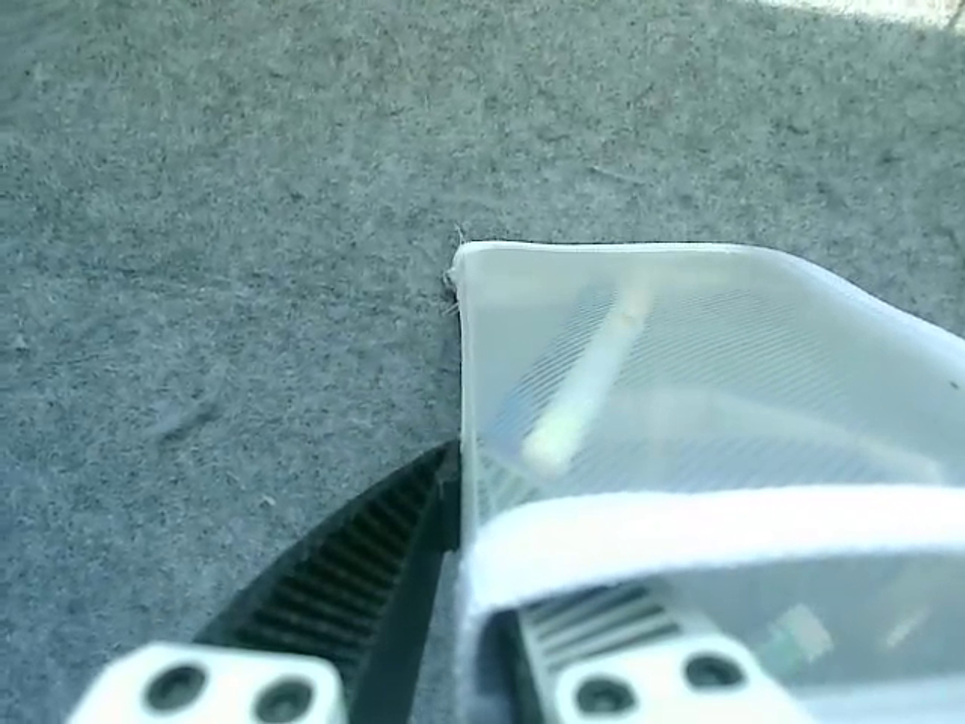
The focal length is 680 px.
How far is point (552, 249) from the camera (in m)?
0.28
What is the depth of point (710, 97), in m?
0.28
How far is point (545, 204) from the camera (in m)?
0.28
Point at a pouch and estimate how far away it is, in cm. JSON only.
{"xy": [724, 392], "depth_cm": 25.5}
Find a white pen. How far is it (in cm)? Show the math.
Location: (588, 385)
Edge pixels: (573, 363), (611, 387)
Apparent size = sqrt((611 - 573)**2 + (387 - 363)**2) = 45 px
Physical size ~ 1.7 cm
Depth = focal length * physical size / apparent size = 680 * 1.7 / 45 = 25.7 cm
